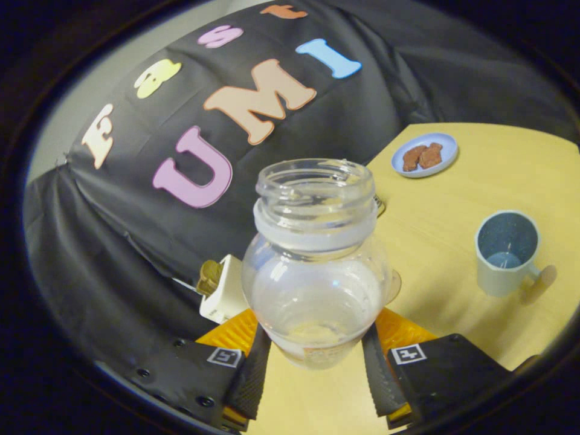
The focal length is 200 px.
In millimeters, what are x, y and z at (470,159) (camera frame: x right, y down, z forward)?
(423, -173, 306)

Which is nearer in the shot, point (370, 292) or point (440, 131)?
point (370, 292)

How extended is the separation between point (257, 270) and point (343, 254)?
1.46 inches

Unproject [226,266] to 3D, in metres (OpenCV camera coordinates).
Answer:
(-0.157, 0.133, 0.454)

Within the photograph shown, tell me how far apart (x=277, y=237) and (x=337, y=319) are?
0.150 feet

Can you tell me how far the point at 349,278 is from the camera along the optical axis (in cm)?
7.0

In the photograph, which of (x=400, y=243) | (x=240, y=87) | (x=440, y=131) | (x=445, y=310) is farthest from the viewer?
(x=240, y=87)

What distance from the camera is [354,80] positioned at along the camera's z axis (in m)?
0.592

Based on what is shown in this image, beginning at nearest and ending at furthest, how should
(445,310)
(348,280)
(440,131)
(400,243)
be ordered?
(348,280)
(445,310)
(400,243)
(440,131)

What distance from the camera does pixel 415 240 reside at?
30.7 cm

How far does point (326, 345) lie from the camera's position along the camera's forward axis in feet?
0.235

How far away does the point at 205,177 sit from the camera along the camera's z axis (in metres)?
0.683

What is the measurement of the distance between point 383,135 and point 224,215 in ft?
2.444

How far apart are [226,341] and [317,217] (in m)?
0.090

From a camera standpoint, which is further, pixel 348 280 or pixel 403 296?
pixel 403 296

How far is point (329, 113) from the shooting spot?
25.51 inches

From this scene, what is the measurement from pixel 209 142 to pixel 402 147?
657 millimetres

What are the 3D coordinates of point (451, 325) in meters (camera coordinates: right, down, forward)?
(0.199, 0.160, 0.150)

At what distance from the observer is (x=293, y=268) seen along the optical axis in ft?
0.235

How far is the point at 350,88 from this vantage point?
608mm

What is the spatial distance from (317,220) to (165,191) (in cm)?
81.0

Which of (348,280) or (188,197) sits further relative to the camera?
(188,197)

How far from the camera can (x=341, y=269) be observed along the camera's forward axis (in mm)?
70
